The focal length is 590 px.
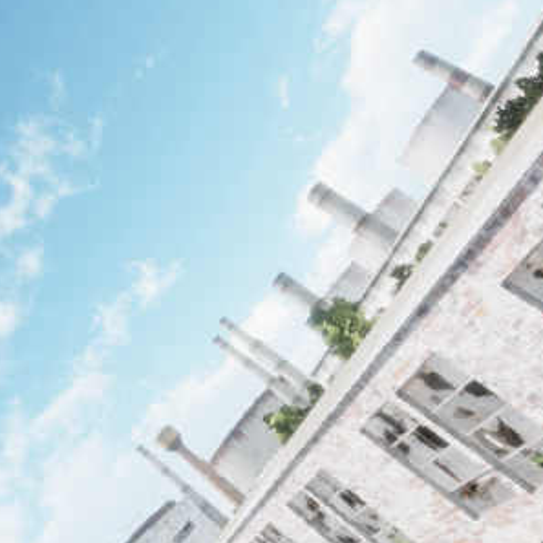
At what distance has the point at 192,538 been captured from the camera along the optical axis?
188 feet

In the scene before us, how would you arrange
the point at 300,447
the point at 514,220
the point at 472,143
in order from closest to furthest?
the point at 514,220 < the point at 300,447 < the point at 472,143

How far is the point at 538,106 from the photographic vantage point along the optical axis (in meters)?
13.6

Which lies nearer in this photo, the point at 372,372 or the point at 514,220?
the point at 514,220

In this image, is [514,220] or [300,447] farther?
[300,447]

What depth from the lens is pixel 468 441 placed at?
12423mm

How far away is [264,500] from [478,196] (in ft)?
39.4

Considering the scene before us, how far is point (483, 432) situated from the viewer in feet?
53.6

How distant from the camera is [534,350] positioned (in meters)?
10.2

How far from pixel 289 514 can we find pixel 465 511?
7149 mm

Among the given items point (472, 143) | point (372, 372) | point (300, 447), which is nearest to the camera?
point (372, 372)

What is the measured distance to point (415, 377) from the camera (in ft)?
55.4

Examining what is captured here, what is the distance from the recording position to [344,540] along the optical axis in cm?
2537

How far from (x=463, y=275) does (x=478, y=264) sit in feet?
1.09

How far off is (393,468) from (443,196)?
38839 millimetres

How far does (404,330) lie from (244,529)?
1459 cm

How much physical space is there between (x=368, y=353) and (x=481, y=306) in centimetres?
464

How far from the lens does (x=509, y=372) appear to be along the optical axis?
1075 centimetres

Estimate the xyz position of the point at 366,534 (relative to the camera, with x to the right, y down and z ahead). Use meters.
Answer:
(2.71, 7.78, 16.98)

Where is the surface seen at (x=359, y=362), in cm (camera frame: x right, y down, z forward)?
(214, 248, 1568)

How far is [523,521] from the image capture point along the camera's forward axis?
1261 centimetres

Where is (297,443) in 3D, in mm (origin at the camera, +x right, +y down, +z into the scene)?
(773, 5902, 19672)
